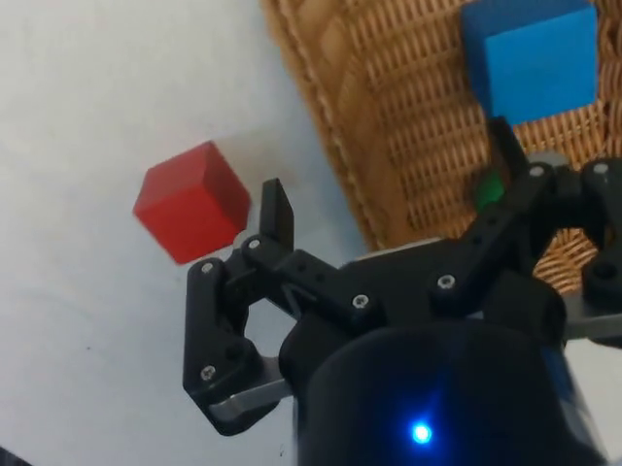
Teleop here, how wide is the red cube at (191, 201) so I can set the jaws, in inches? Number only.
2.6
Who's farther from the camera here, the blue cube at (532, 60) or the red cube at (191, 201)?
red cube
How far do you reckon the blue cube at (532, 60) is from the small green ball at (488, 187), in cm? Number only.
9.5
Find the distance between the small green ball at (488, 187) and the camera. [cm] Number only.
35.3
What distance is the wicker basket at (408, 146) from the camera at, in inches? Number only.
14.3
